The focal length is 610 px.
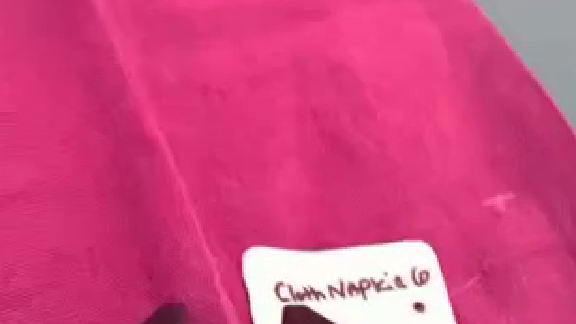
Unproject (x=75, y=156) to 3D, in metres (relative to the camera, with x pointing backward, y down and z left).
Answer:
(-0.163, -0.002, 0.059)

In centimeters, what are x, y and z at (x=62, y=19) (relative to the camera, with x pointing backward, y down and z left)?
(-17.8, -4.3, 6.8)

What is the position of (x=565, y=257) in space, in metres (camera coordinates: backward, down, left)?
(-0.181, 0.027, -0.074)

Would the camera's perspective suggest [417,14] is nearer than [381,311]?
No

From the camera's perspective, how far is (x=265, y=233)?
16.7 centimetres

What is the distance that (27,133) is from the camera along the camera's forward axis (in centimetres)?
16.3

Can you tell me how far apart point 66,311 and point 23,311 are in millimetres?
11

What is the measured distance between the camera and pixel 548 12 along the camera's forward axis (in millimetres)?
249

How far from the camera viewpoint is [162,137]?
6.69 inches

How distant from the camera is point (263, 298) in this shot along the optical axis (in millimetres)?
156

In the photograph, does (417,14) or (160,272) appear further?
(417,14)

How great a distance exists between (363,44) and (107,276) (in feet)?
0.36

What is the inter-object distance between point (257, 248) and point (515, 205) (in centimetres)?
7.5

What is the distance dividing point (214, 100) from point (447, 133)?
0.07 meters

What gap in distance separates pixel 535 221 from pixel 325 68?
0.07 metres

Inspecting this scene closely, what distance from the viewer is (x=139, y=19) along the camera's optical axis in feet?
0.60

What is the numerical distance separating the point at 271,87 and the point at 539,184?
0.08 meters

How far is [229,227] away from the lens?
164 mm

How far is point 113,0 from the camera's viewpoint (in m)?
0.18

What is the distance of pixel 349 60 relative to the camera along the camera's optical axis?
0.648 ft
